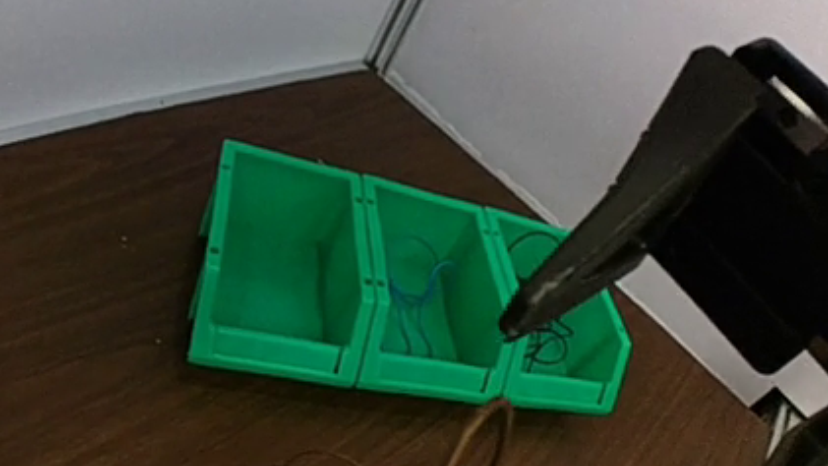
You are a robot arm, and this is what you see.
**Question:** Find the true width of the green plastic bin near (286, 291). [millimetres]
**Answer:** It's about 117mm across.

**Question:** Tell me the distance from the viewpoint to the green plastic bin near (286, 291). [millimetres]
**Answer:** 531mm or so.

